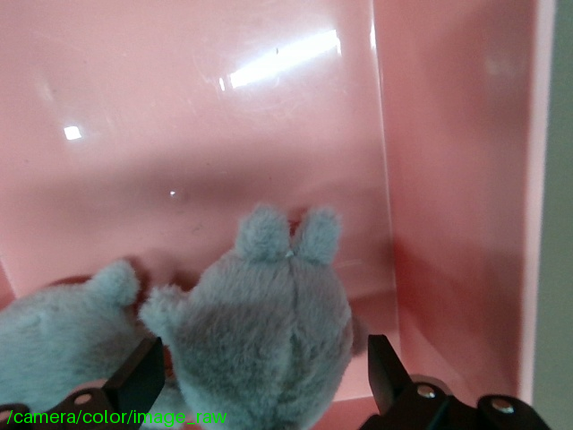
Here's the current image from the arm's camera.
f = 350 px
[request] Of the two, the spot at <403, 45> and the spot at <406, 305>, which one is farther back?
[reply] spot at <406, 305>
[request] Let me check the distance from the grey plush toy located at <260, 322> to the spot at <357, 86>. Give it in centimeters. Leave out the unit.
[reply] 11.8
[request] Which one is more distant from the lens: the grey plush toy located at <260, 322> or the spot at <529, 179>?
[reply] grey plush toy located at <260, 322>
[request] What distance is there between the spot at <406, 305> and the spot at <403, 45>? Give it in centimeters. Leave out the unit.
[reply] 12.8
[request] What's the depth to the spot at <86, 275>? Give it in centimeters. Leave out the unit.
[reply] 19.4
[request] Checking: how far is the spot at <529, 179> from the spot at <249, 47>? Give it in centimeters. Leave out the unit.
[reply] 13.0
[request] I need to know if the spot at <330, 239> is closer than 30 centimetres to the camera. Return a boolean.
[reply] true
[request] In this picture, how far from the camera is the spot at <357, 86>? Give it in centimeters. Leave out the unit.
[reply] 16.8
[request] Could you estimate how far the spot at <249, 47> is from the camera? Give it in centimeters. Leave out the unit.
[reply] 16.2
